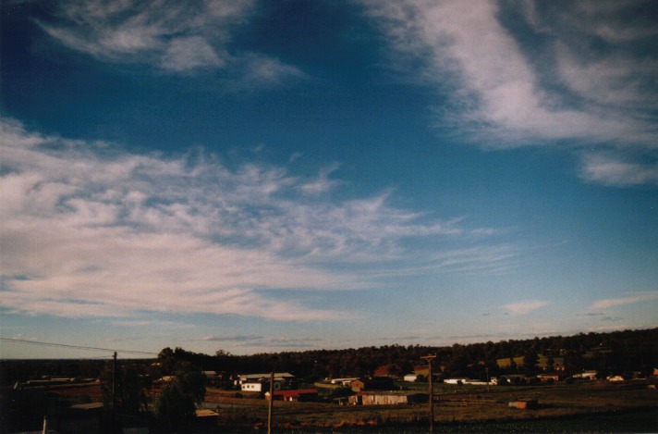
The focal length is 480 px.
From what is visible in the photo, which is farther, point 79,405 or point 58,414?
point 79,405

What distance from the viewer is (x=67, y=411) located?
28203 mm

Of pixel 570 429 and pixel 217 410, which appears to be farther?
pixel 217 410

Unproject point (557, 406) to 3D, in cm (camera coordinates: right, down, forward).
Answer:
(2607, 2159, 5491)

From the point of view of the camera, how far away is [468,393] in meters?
75.0

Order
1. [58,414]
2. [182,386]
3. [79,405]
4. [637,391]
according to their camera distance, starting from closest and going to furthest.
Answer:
[58,414], [79,405], [182,386], [637,391]

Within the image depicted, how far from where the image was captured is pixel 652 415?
154 feet

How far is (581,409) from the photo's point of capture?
51.5 metres

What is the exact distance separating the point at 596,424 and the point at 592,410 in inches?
383

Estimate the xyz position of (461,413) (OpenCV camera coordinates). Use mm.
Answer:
(14261, 21069, 51812)

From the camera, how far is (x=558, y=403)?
57469 mm

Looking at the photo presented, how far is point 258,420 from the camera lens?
46750 mm

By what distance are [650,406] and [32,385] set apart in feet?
229

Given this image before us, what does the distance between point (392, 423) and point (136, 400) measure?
949 inches

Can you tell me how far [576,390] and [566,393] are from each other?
5.01 meters

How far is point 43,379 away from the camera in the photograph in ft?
211

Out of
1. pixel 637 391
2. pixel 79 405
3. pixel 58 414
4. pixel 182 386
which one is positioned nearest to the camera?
pixel 58 414

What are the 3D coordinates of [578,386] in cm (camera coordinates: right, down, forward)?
(3950, 2672, 7612)

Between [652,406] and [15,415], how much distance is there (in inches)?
2349

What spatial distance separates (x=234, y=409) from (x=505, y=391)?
1707 inches

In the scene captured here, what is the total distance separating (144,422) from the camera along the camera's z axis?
115 feet

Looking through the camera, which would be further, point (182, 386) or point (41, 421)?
point (182, 386)

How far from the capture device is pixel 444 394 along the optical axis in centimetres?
7462
